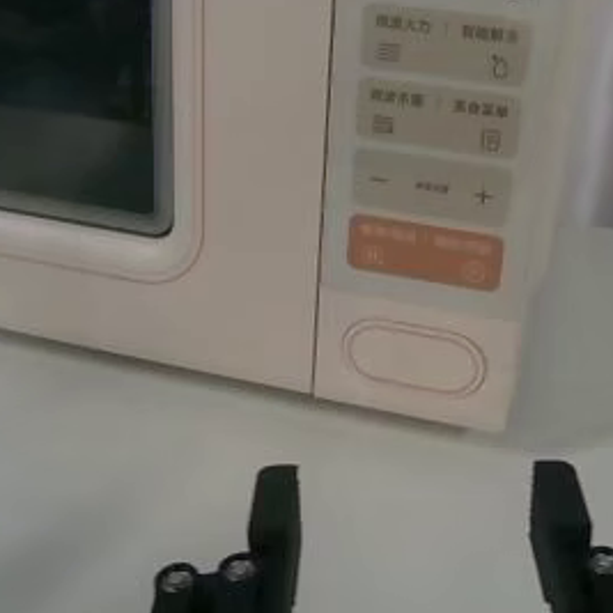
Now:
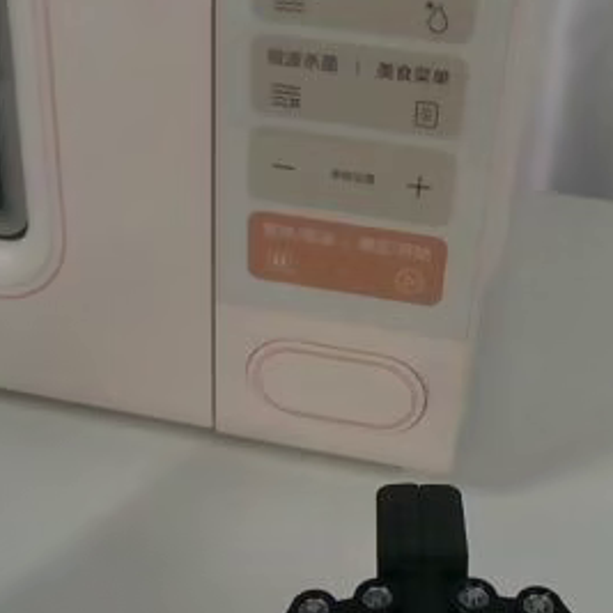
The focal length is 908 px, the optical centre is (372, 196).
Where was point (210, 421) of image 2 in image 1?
[308, 387]
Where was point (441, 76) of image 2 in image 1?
[502, 111]
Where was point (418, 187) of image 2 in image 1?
[483, 196]
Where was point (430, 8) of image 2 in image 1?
[495, 59]
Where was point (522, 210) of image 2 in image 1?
[566, 239]
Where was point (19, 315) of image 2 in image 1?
[160, 298]
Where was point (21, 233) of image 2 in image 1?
[167, 231]
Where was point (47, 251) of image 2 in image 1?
[187, 246]
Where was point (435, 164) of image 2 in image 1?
[496, 178]
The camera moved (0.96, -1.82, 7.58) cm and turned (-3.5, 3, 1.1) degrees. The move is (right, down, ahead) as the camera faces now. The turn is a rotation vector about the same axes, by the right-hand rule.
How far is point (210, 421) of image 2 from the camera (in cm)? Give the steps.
Same point in image 1: (308, 387)
Lens distortion: small
Without the rotation = (308, 387) rotated by (3.5, -3, -1.1) degrees = (264, 332)
Parallax in y = 332 - 421 = -89 px
Pixels from centre = 332 - 196 = 136 px
Depth = (focal length * move down - pixels from centre * move ahead) / parallax = (908 * (-1.82) - 136 * 7.58) / (-89) = (-1652.56 - 1030.88) / (-89) = -2683.44 / (-89) = 30.2 cm
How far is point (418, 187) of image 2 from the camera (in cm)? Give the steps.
Same point in image 1: (483, 196)
Lens distortion: small
Without the rotation = (483, 196) rotated by (3.5, -3, -1.1) degrees = (435, 139)
Parallax in y = 139 - 187 = -48 px
Pixels from centre = 139 - 196 = -57 px
Depth = (focal length * move down - pixels from centre * move ahead) / parallax = (908 * (-1.82) - (-57) * 7.58) / (-48) = (-1652.56 - (-432.06)) / (-48) = -1220.5 / (-48) = 25.4 cm
